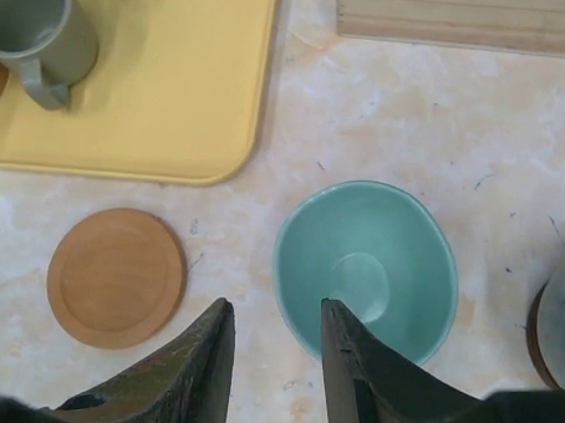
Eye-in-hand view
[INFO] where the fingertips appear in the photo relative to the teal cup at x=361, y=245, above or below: Below
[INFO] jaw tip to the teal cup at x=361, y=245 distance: 143mm
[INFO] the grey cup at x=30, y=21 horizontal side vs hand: Left
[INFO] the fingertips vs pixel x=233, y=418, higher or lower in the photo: Higher
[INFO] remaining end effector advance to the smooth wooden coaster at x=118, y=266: 109mm
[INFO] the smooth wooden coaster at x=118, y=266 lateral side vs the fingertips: Left
